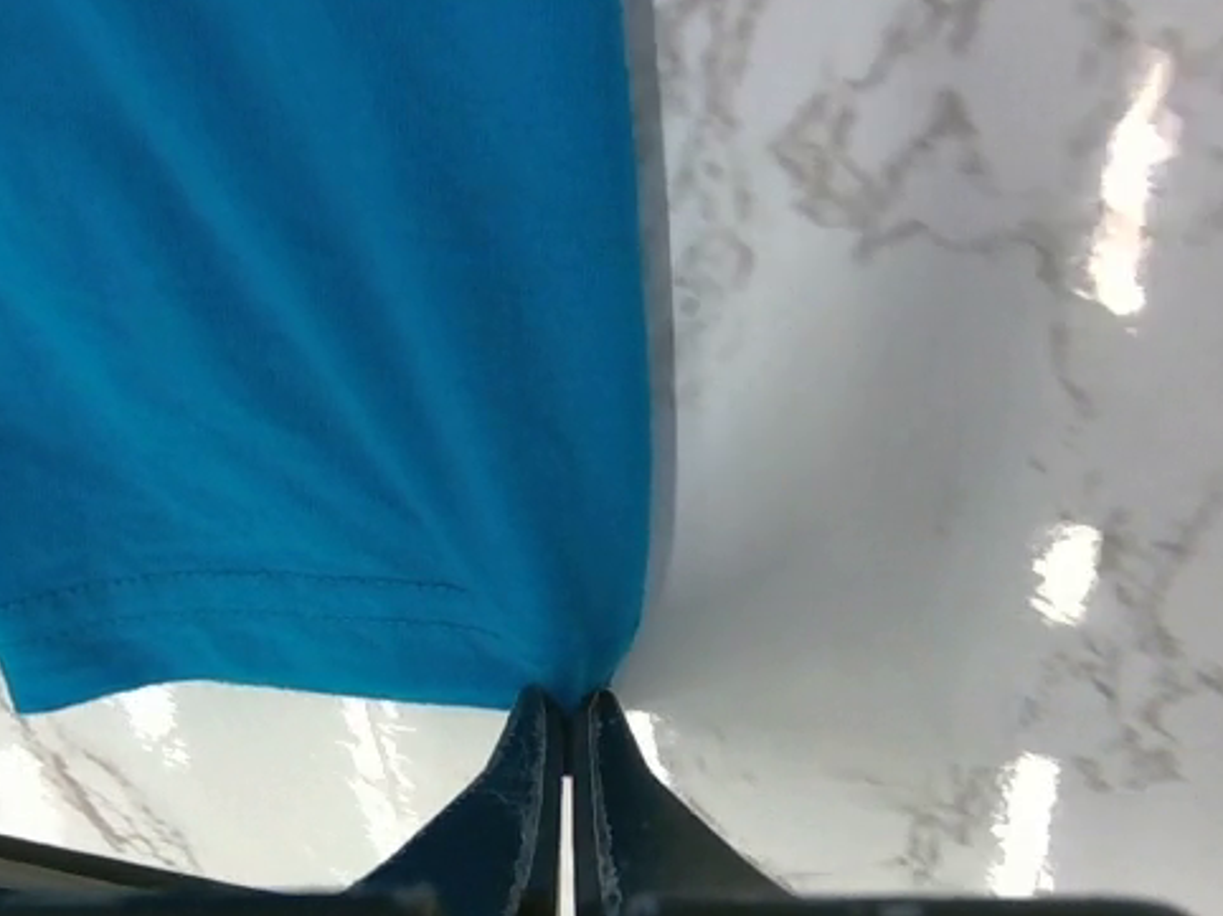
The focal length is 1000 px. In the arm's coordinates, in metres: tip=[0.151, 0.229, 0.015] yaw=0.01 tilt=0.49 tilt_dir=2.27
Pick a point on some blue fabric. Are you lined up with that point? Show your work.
Blue fabric: pixel (214, 323)
Spot straight below the gripper: (576, 701)
Offset right in the image ≈ -0.048 m
Offset up in the image ≈ 0.055 m
Image right, in the arm's axes = (cos(yaw), sin(yaw)) = (cos(0.01), sin(0.01)) = (1.000, 0.010)
Image up, in the arm's axes = (-sin(yaw), cos(yaw)) = (-0.010, 1.000)
Move = offset right · image right + offset up · image up = -0.048 · (1.000, 0.010) + 0.055 · (-0.010, 1.000) = (-0.049, 0.055) m
Goal = tip + move = (0.151, 0.229) + (-0.049, 0.055) = (0.102, 0.284) m
Length of the move = √((-0.049)² + 0.055²) = 0.074 m
Lined up (within 0.02 m)? 0.074 ≥ 0.02, so no
